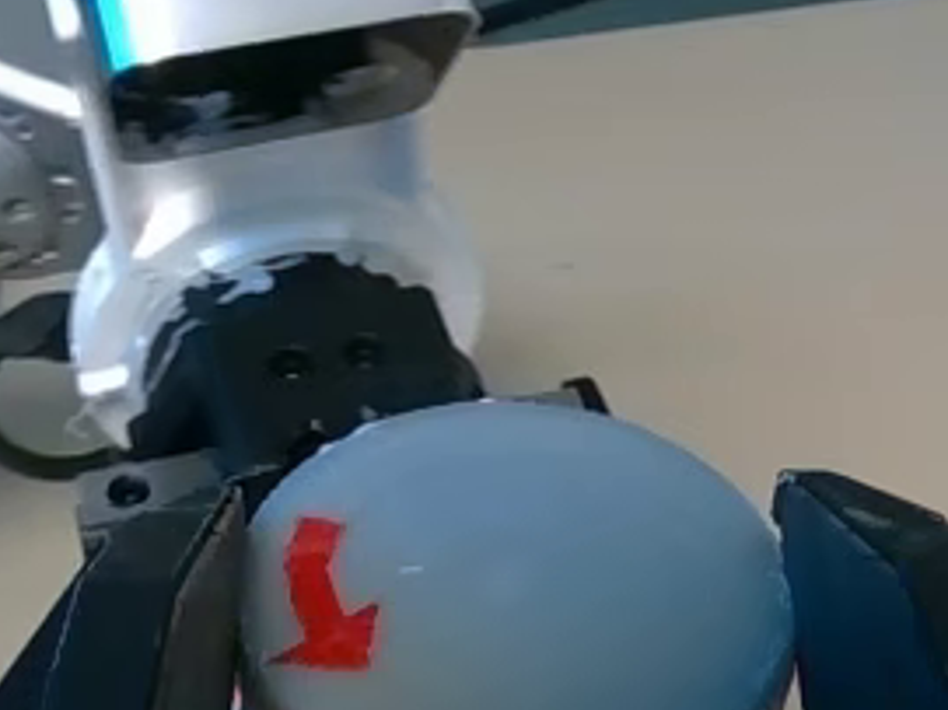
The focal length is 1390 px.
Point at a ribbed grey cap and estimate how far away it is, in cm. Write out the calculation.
Location: (519, 631)
Endpoints: (246, 636), (792, 636)
Span in the image = 792 - 246 = 546 px
Real span: about 4.8 cm
Distance from the camera = focal length * real span / span in the image = 1390 * 4.8 / 546 = 12.2 cm
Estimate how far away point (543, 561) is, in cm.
12.4
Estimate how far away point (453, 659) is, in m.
0.119
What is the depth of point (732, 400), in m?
0.463
